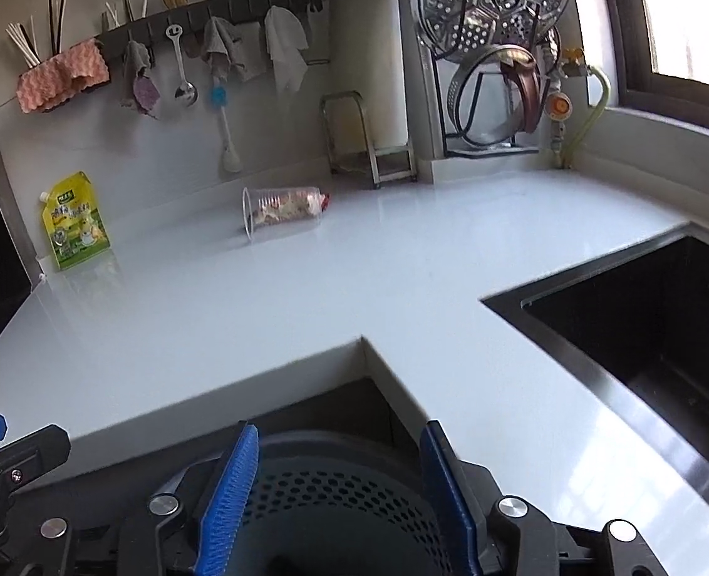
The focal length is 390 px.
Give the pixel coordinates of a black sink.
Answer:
(699, 330)

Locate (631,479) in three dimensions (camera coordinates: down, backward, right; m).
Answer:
(0.086, -0.134, 0.137)

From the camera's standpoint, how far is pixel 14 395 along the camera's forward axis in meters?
0.266

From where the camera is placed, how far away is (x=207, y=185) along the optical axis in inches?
28.73

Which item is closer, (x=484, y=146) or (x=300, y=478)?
(x=300, y=478)

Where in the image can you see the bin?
[336,499]

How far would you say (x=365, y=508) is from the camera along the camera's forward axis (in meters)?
0.291

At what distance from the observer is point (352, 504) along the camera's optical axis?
0.296m

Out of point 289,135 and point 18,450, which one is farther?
point 289,135

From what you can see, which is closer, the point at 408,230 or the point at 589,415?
the point at 589,415

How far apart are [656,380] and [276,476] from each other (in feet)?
1.596

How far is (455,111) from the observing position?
0.518 m

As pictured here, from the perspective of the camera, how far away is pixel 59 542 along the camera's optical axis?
0.158 feet

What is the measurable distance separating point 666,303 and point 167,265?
0.666 meters

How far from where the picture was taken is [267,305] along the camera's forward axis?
33.1 cm

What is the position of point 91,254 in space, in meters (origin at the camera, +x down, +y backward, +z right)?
(-0.086, -0.641, -0.523)

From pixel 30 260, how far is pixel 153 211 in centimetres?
29.4

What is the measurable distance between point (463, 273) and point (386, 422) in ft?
0.477

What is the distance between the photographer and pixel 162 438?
0.792 feet
